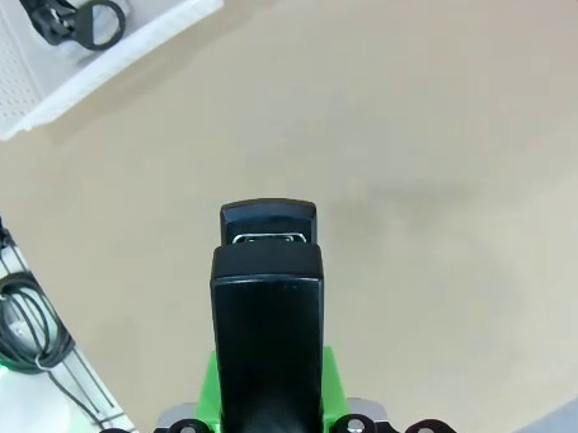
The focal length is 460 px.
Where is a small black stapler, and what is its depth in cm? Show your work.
Position in the image: (266, 354)
Edges: (218, 363), (323, 362)
Size in pixels = sqrt((323 - 218)**2 + (363 - 362)**2) = 105 px
Actual size ~ 2.5 cm
Depth = focal length * actual size / size in pixels = 460 * 2.5 / 105 = 11.0 cm
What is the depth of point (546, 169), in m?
0.351
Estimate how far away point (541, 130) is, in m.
0.344
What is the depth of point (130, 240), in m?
0.414
